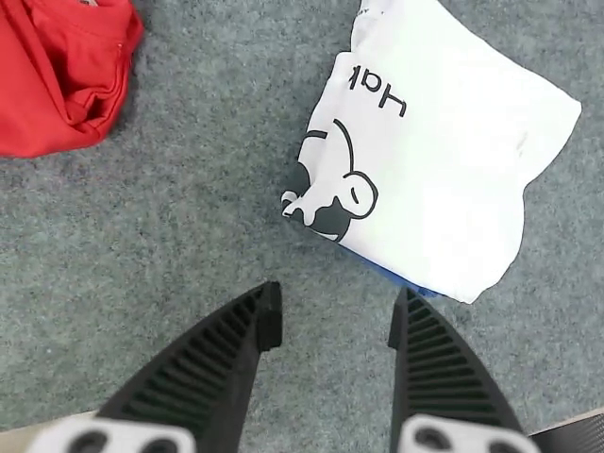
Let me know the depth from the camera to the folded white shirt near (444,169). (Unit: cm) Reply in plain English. It's 25.7 centimetres away.
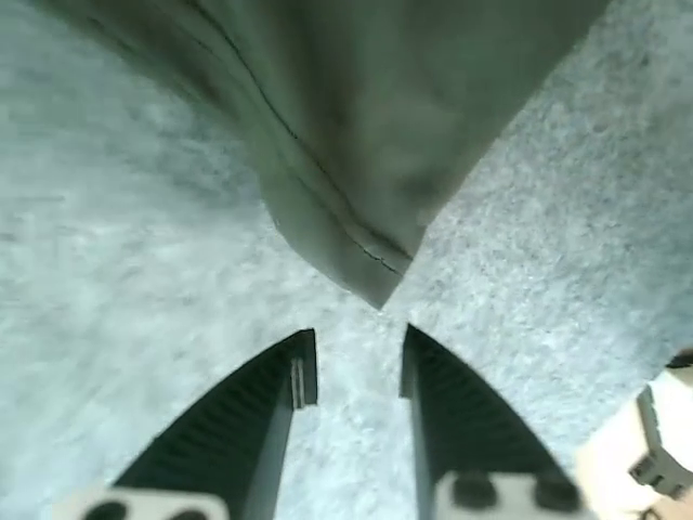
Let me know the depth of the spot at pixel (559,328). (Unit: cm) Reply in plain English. It's 19.0 centimetres away.
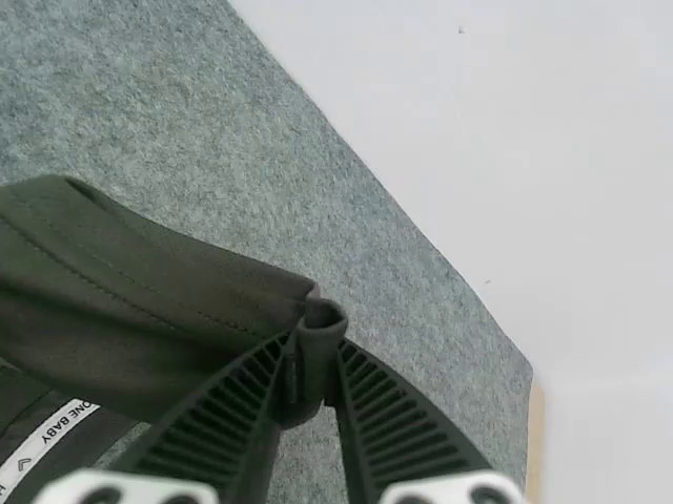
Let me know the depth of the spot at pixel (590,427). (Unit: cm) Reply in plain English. It's 48.6 centimetres away.
